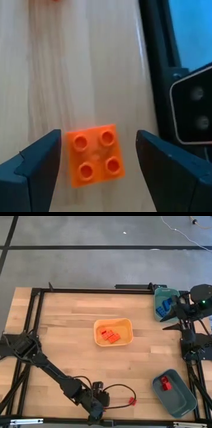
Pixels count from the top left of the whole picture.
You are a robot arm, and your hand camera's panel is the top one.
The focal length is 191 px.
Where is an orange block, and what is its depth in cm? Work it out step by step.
Pixel: (96, 154)
Edges: (88, 128), (99, 182)
Size in pixels = sqrt((99 - 88)^2 + (182 - 128)^2) = 55 px
Actual size ≈ 3.5 cm
Distance = focal length * actual size / size in pixels = 191 * 3.5 / 55 = 12.2 cm
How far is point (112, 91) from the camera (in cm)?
15.9
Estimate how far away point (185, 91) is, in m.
0.14
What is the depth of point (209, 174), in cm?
6.1
